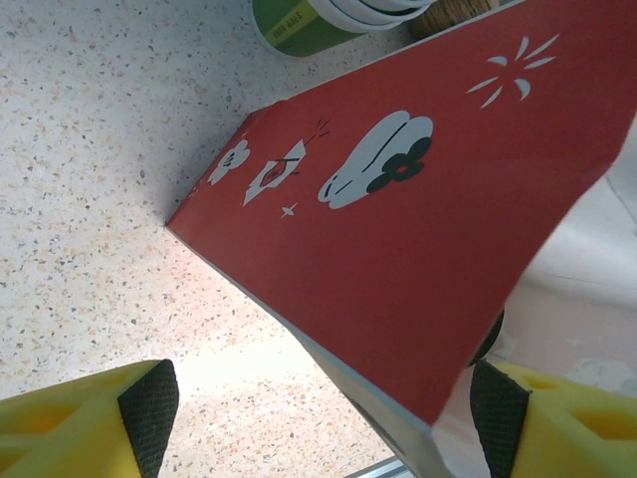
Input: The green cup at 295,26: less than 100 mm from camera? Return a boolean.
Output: false
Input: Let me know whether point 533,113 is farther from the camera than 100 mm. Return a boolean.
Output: false
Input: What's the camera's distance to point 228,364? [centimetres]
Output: 31.4 cm
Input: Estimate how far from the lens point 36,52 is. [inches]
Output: 9.3 in
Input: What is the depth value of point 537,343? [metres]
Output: 0.250 m
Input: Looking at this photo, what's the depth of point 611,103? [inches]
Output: 2.5 in
